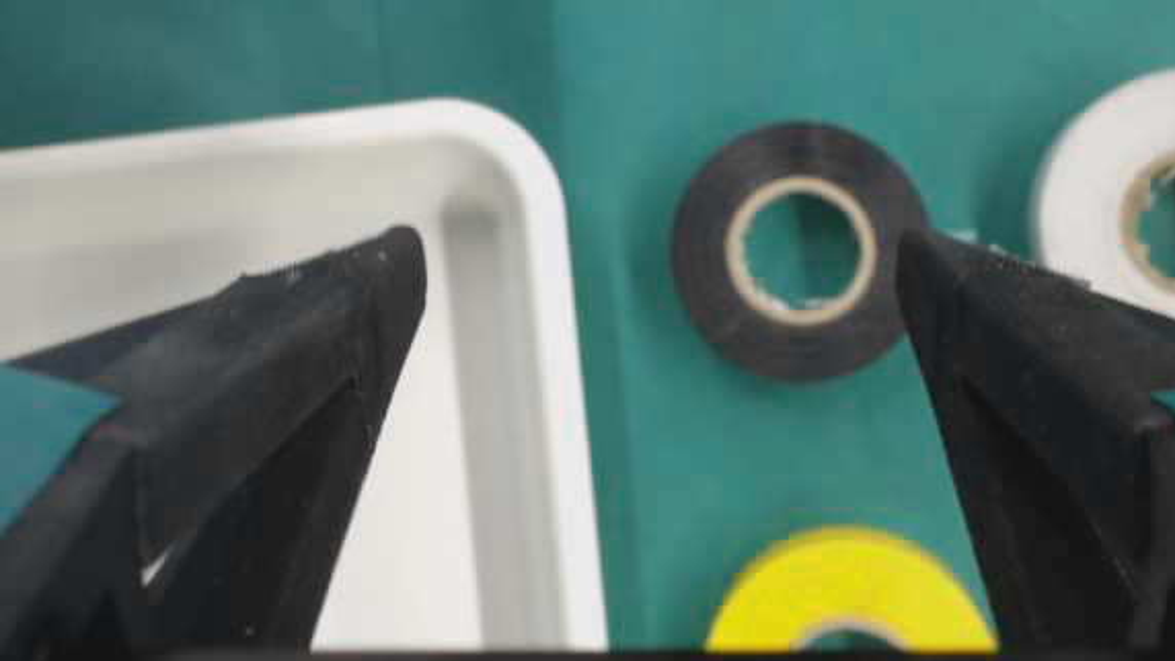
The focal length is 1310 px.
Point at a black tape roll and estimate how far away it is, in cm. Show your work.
Pixel: (773, 161)
Edges: (768, 373), (821, 127)
Apparent span = sqrt((821 - 768)^2 + (373 - 127)^2) = 252 px
True span ≈ 6.4 cm
Depth = focal length * true span / apparent span = 1310 * 6.4 / 252 = 33.3 cm
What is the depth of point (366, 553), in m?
0.362
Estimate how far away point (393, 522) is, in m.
0.361
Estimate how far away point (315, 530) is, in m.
0.130
